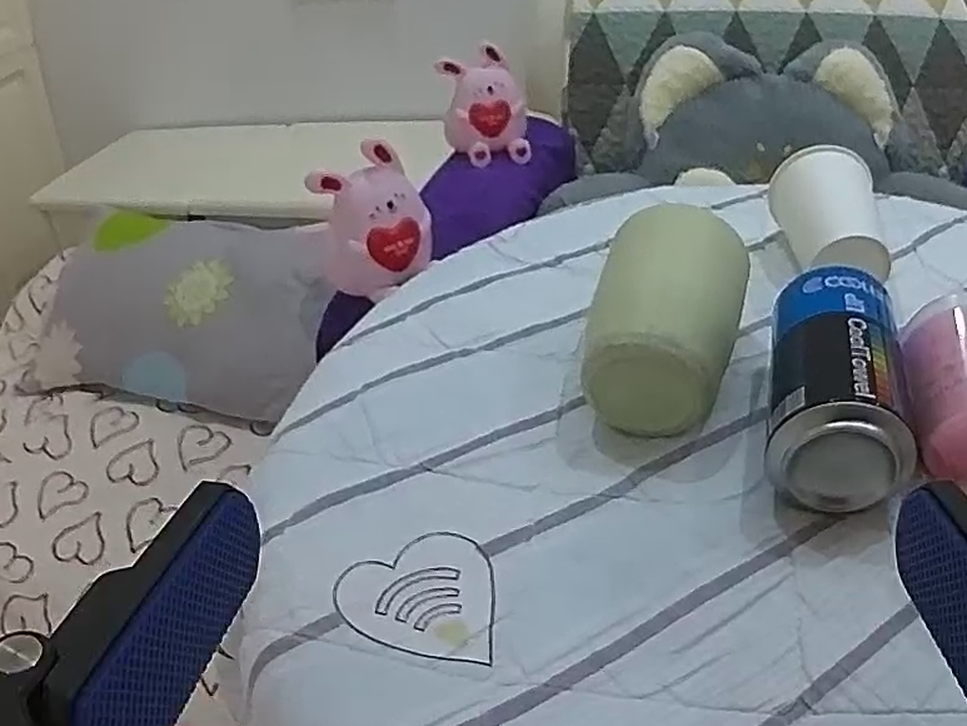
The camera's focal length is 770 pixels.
Question: Scanning the image from right to left, is the pale green cup at x=666, y=338 passed before the blue-black can at x=835, y=394?
Answer: no

Question: If this photo were turned upside down, would the pale green cup at x=666, y=338 show up to the left or right of the blue-black can at x=835, y=394?
Answer: right

Question: Scanning the photo from its left edge to its right, does the centre come before or after the small pink cup at x=966, y=376?
Answer: before

Question: Of the statements the white paper cup at x=828, y=207 is nearer or the small pink cup at x=966, y=376 is nearer, regarding closeness to the lens, which one is an error?
Answer: the white paper cup is nearer

